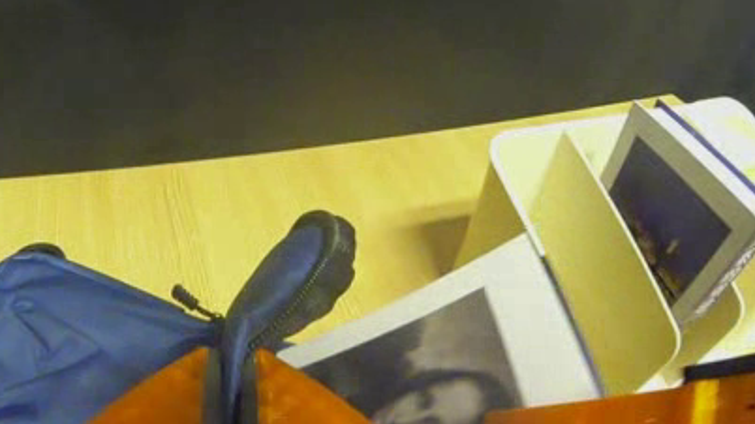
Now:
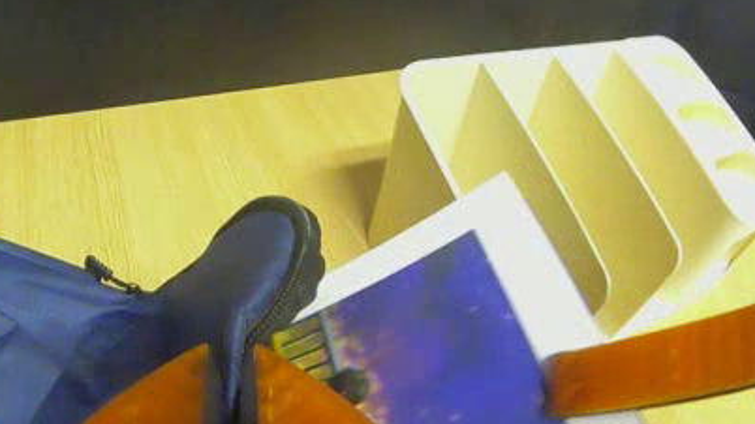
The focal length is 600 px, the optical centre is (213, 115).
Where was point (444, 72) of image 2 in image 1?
[529, 139]
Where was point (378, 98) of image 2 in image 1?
[451, 159]
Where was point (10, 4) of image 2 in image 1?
[97, 58]
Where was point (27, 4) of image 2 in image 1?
[114, 58]
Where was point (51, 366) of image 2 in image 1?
hidden
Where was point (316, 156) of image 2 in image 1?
[390, 214]
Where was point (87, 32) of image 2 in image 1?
[172, 87]
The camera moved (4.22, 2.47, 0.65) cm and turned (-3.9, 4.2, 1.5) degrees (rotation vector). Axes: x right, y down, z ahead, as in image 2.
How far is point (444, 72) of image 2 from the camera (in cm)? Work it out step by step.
In image 1: (529, 139)
Lens distortion: too large to triangulate
Depth by eye ~ 47.5 cm
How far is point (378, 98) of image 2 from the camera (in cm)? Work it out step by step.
In image 1: (451, 159)
Lens distortion: too large to triangulate
Depth by eye ~ 73.2 cm
